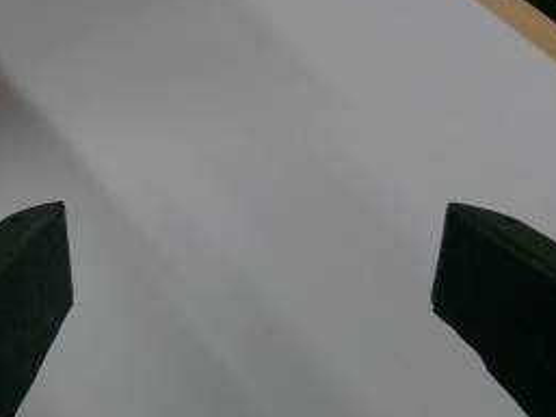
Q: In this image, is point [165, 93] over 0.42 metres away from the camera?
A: No.
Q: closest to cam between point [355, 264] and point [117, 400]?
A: Looks like point [117, 400].
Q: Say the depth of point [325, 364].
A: Its depth is about 0.19 metres.
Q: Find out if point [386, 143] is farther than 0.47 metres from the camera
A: No.
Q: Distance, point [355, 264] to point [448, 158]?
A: Roughly 0.09 metres in a straight line.
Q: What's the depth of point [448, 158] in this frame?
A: 0.27 metres or so.
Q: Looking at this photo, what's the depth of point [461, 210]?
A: That's 0.10 metres.
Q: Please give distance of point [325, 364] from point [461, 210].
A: Roughly 0.12 metres in a straight line.
